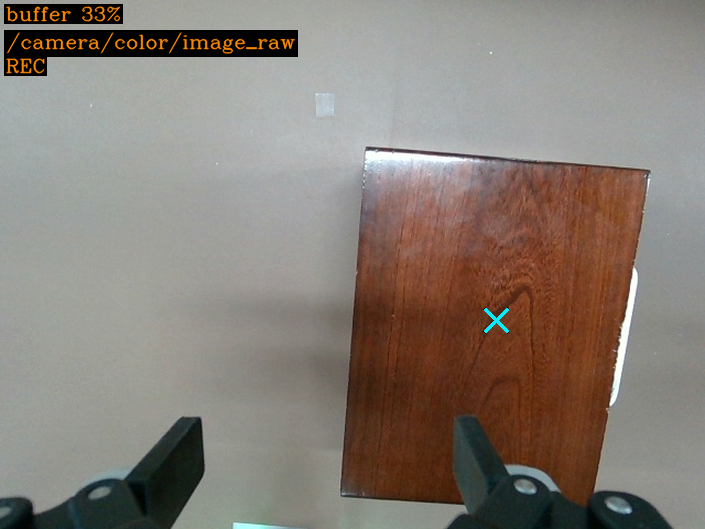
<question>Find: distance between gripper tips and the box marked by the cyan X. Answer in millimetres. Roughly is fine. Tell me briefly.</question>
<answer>Something like 273 millimeters.</answer>
